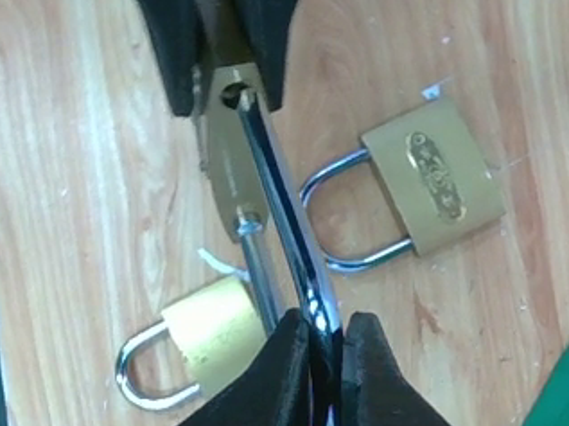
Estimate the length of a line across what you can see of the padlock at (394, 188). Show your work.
True size ≈ 6.6 cm
Edge pixels: (367, 133), (428, 255)
Size in pixels = √((428 - 367)² + (255 - 133)²) = 136 px
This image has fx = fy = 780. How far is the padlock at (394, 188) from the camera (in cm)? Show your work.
Depth = focal length · true size / size in pixels = 780 · 6.6 / 136 = 37.9 cm
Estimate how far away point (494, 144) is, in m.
0.401
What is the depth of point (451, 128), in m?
0.383
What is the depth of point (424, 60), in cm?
39.8
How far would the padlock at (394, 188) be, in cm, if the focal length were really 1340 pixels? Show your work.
Depth = focal length · true size / size in pixels = 1340 · 6.6 / 136 = 65.0 cm
